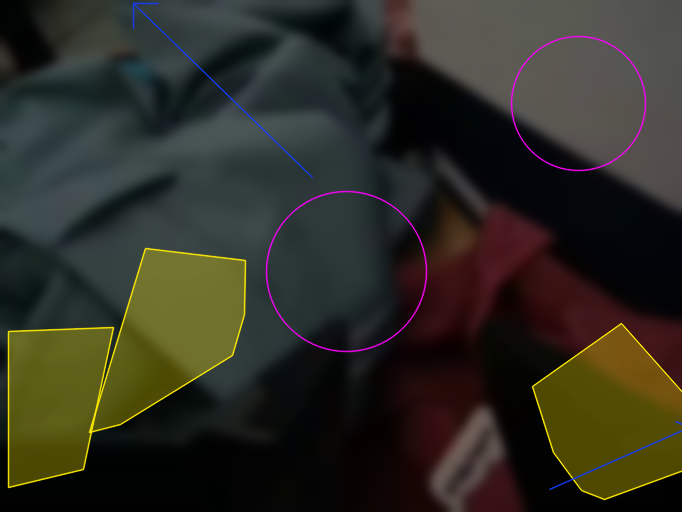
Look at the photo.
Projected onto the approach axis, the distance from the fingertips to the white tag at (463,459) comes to 4.2 cm.
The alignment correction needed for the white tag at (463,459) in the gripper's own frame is 2.5 cm to the right and 7.8 cm down.
